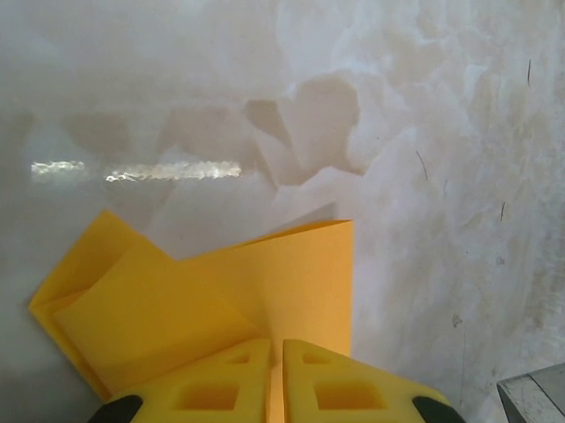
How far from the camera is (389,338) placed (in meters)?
0.137

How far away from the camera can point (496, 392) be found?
0.235 meters

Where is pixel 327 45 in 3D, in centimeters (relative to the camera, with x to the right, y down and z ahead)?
(1.1, -4.2, 9.7)

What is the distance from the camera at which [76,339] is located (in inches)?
2.44

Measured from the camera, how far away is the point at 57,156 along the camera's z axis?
2.34 inches

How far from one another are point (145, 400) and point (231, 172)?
0.151 ft

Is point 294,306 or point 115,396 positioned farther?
point 294,306

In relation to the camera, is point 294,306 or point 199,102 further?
point 294,306

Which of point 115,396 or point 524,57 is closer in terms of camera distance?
point 115,396

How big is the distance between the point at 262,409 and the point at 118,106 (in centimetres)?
5.6

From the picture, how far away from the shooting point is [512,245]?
0.715ft

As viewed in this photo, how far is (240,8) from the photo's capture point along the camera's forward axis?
0.079 metres

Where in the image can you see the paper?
(212, 302)

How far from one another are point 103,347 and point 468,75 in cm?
15.8

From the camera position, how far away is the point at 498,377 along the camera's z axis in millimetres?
235

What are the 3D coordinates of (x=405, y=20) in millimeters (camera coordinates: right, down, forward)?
(38, -59, 119)

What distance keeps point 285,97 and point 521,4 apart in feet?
0.527

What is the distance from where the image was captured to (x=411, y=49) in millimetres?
123
